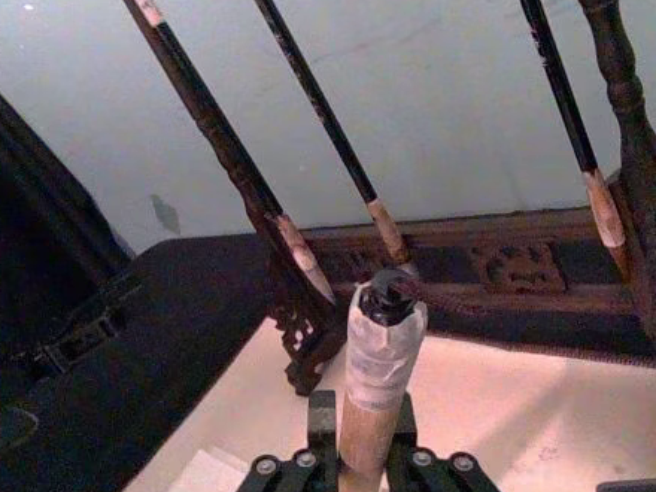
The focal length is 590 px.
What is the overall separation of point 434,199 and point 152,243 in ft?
1.94

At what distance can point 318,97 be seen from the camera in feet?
0.97

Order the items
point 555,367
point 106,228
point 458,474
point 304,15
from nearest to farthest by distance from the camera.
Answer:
1. point 458,474
2. point 555,367
3. point 304,15
4. point 106,228

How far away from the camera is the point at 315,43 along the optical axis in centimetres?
50.8

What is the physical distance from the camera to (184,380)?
55.0 cm

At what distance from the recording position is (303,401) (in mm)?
440

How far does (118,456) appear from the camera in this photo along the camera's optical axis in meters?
0.50

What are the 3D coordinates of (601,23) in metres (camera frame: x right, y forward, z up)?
(0.098, 0.204, 0.080)

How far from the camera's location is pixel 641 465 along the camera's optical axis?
27.3 cm

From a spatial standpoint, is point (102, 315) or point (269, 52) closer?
point (102, 315)

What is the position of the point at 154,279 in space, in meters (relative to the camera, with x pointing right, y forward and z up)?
(-0.242, 0.823, -0.046)

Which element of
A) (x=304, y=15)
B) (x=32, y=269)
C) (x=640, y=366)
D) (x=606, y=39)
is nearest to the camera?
(x=606, y=39)

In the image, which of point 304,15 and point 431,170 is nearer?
point 304,15

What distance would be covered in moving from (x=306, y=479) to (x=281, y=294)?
298 mm

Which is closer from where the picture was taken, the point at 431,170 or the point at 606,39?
the point at 606,39

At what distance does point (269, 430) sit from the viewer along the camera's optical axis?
43.3 centimetres

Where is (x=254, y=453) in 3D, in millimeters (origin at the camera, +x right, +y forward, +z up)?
(-52, 420, -147)

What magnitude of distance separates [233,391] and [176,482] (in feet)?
0.28

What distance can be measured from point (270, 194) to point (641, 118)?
0.732 ft

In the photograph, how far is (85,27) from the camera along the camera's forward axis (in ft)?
2.24

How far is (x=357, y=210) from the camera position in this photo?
2.050ft

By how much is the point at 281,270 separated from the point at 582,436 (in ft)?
0.72

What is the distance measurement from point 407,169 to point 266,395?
0.24 metres
